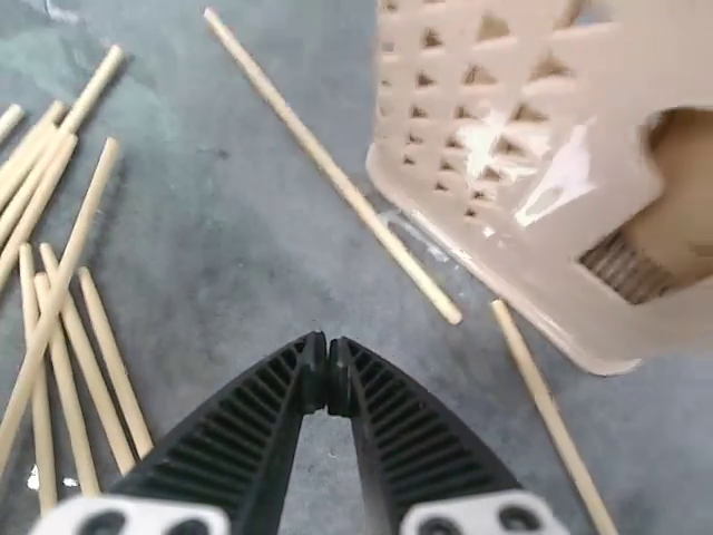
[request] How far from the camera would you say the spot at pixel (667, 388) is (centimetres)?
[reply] Around 20.2 centimetres
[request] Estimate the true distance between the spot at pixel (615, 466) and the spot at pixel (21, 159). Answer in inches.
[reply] Around 11.2 inches
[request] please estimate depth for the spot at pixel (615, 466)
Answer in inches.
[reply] Around 7.6 inches
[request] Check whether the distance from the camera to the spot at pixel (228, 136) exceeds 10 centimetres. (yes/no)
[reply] Yes
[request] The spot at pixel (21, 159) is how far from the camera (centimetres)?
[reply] Around 22.9 centimetres
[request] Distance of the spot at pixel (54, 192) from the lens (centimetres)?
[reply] Around 22.5 centimetres
